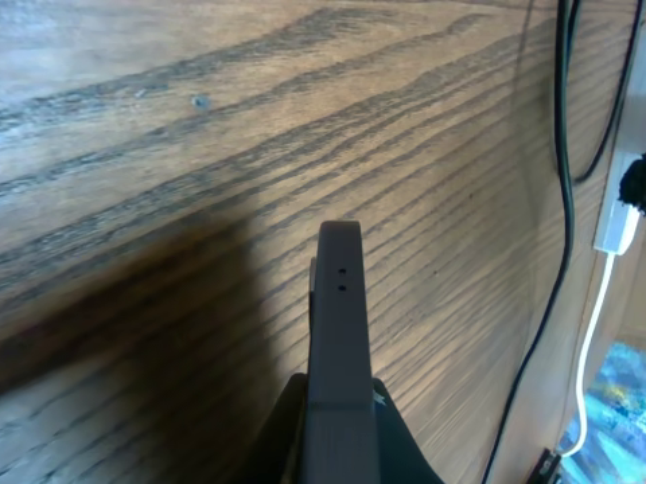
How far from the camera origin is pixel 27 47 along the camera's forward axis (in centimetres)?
7.0

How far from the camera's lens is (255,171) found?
10.7 cm

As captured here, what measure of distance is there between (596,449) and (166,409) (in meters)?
1.15

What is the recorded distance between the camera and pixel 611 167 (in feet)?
1.26

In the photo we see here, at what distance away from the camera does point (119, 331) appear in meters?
0.09

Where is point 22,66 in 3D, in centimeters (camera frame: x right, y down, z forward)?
(-4.7, -2.7, 7.0)

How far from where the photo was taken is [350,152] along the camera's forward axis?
0.13m

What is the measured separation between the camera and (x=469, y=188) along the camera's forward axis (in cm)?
19.1

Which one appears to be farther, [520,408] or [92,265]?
[520,408]

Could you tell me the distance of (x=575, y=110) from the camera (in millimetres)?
272

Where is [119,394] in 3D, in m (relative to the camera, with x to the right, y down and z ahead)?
(-0.044, 0.033, 0.096)

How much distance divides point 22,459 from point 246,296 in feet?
0.18

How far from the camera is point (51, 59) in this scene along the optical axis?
0.07m

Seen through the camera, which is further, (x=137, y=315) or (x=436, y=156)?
(x=436, y=156)

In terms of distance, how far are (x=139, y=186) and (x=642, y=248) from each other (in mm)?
891

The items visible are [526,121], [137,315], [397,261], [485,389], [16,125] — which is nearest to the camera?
[16,125]

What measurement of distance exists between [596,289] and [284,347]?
48.9 centimetres
